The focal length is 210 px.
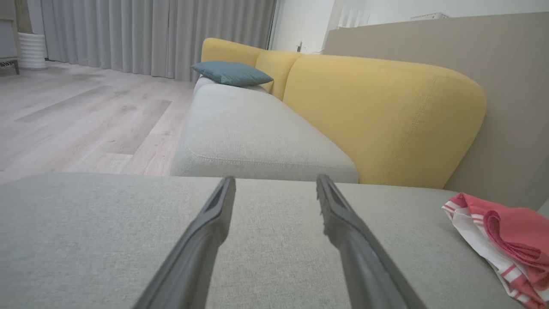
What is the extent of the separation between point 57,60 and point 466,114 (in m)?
4.322

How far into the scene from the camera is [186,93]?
2543mm

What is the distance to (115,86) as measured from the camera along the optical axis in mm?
2147

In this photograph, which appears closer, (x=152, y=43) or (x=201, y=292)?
(x=201, y=292)

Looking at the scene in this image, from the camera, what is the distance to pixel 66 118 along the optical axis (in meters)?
1.259

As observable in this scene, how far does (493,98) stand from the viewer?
0.631 m

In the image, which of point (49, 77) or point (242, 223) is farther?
point (49, 77)

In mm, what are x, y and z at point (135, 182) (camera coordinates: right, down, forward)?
(-222, 30, 330)

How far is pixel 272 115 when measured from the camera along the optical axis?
896 millimetres

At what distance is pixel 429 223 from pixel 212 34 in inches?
142.07

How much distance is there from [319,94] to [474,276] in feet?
3.061

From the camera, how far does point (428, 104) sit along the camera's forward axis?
0.560 meters

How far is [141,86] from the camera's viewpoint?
2.365 metres

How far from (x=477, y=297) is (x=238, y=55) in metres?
2.780

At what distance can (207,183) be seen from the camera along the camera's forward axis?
1.196ft

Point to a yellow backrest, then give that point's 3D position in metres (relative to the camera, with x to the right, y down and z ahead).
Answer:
[377,116], at (0.336, -0.156, 0.682)

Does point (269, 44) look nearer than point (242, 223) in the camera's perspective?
No

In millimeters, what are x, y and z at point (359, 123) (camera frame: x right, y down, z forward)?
(306, -146, 755)
